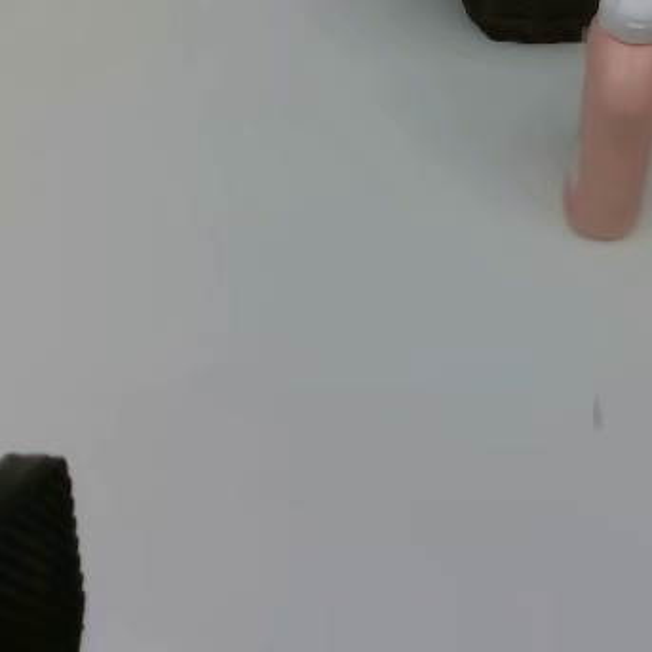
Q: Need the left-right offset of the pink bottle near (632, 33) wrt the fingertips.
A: 70 millimetres right
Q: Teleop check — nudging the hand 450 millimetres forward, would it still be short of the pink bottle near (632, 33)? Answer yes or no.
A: No
